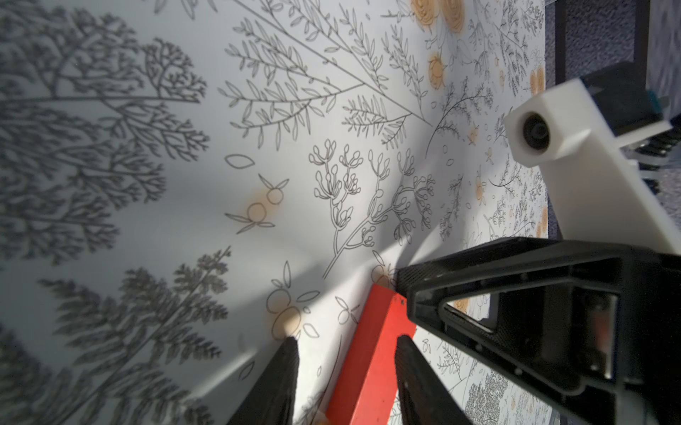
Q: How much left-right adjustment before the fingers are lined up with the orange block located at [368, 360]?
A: right by 1.1 cm
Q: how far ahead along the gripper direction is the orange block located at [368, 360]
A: 0.7 cm
